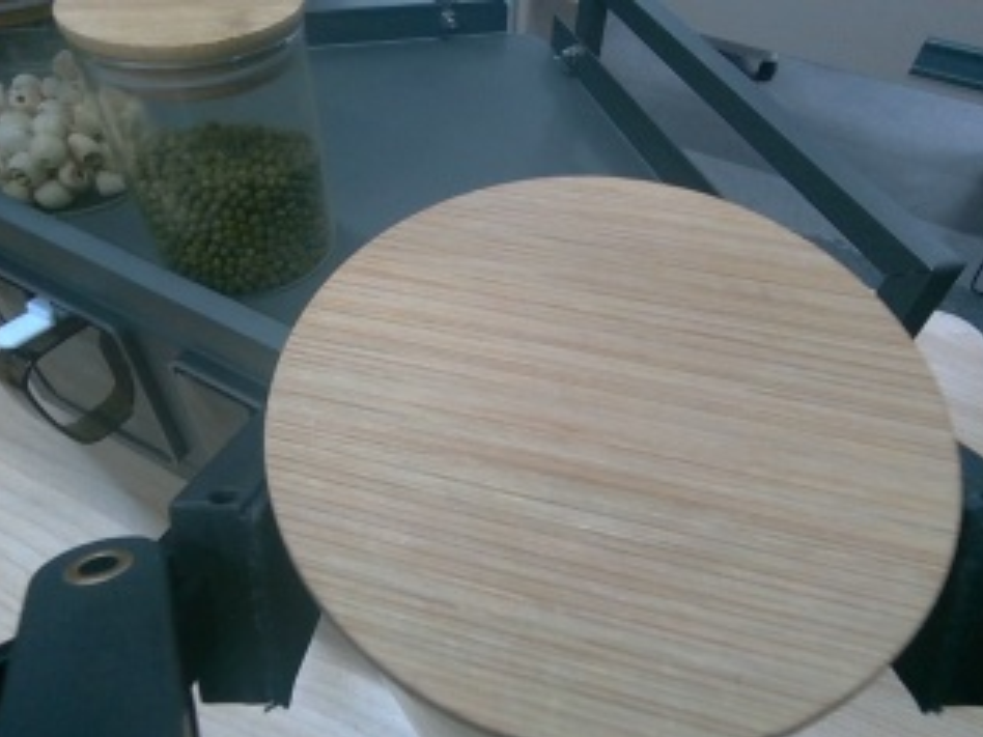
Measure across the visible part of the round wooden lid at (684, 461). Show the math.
True span ≈ 7.1 cm
Opposite edges: (265, 461), (956, 461)
Span in the image = 956 - 265 = 691 px
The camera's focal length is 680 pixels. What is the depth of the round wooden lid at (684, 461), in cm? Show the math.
Distance from the camera = focal length × true span / span in the image = 680 × 7.1 / 691 = 7.0 cm
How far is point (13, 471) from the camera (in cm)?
31.5
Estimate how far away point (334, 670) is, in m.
0.262
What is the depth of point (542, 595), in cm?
6.1
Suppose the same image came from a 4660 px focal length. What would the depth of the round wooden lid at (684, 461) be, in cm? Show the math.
Distance from the camera = focal length × true span / span in the image = 4660 × 7.1 / 691 = 47.9 cm
